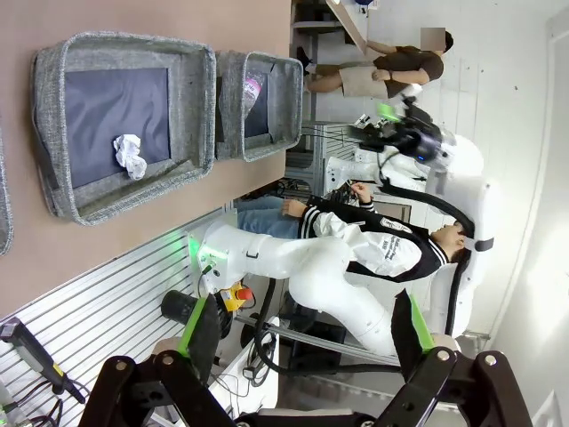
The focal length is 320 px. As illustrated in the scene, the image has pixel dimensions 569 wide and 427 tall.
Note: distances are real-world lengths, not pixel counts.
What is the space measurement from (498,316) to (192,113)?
4.112 m

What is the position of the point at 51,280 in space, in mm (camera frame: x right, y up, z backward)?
(-322, -84, -350)

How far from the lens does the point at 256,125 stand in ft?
2.555

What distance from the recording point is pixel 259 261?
2.728 feet

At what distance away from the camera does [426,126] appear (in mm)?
548

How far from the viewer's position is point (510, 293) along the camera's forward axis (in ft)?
10.097

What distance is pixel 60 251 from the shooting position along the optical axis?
1.190ft

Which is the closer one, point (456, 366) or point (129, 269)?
point (456, 366)

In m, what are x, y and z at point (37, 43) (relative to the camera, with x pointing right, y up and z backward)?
(-0.305, 0.214, -0.262)

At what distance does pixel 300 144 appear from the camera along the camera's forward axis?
198.7 cm

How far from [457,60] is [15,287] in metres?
3.494

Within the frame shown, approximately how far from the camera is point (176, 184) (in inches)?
18.26

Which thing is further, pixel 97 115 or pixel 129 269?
pixel 129 269

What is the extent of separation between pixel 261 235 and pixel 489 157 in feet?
9.750

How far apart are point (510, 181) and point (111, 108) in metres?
3.544

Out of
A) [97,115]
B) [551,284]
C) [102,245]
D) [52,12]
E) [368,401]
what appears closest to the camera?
[52,12]

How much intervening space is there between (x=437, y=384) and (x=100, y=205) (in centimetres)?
42.2

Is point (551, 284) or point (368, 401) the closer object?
point (551, 284)

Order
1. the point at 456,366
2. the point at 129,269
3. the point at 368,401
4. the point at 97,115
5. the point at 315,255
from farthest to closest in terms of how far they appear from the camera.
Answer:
the point at 368,401 → the point at 315,255 → the point at 129,269 → the point at 97,115 → the point at 456,366

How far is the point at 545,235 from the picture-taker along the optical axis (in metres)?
2.467

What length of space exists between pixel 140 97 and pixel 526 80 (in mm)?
3455

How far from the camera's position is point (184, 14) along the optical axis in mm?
479

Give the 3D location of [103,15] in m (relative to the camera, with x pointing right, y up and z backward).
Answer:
(-0.261, 0.287, -0.338)
